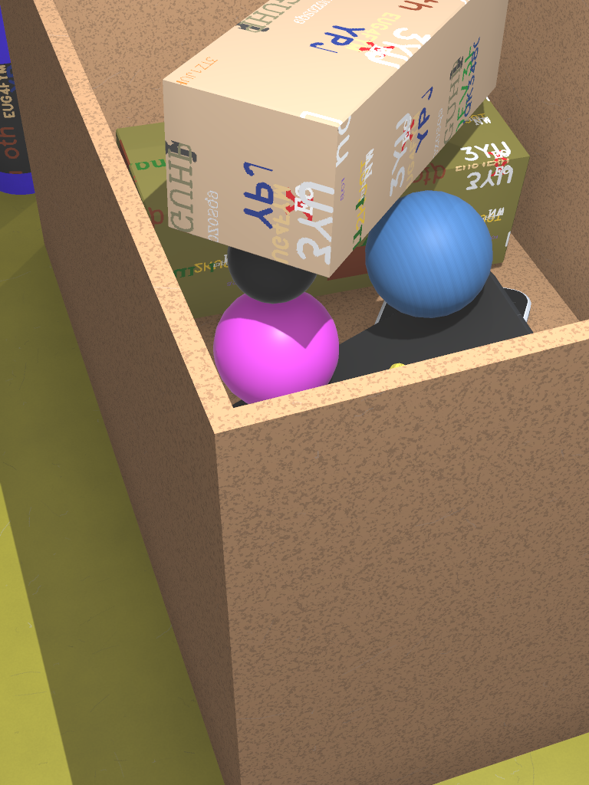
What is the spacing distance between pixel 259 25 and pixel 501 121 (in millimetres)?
188

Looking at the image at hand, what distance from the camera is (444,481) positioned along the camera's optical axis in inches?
13.65

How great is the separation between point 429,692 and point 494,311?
19.9cm

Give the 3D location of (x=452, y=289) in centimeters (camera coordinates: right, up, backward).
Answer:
(6.8, 4.4, -53.8)

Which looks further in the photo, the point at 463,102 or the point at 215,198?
the point at 463,102

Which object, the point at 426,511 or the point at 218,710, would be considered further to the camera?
the point at 218,710

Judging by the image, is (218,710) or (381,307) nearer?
(218,710)

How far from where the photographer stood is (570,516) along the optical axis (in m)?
0.380

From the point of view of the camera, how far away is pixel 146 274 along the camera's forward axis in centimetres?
34.8

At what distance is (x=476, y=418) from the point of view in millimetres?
333

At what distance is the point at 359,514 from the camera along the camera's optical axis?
344 mm

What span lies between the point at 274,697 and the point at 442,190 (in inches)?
12.57

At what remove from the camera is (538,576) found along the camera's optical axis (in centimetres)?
39.7

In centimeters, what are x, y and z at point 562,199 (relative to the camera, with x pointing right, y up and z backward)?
(13.8, 10.0, -64.4)

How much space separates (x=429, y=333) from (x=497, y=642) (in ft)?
0.616

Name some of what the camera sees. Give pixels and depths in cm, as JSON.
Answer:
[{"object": "box", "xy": [320, 119], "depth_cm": 44.8}]

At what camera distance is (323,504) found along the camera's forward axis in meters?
0.335

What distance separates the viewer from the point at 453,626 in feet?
1.315
